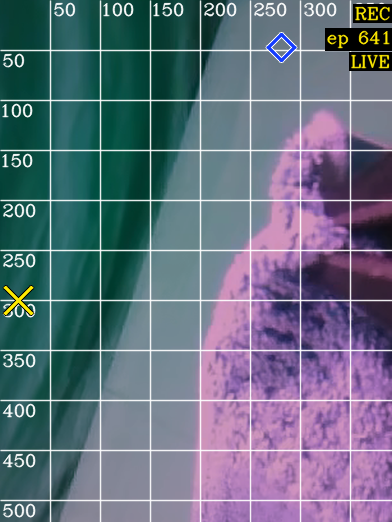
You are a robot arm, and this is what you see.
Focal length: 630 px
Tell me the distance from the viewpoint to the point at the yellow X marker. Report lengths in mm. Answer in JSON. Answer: {"result_mm": 505}
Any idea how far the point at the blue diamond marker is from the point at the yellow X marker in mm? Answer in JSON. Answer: {"result_mm": 290}
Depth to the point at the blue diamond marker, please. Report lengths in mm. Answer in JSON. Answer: {"result_mm": 495}
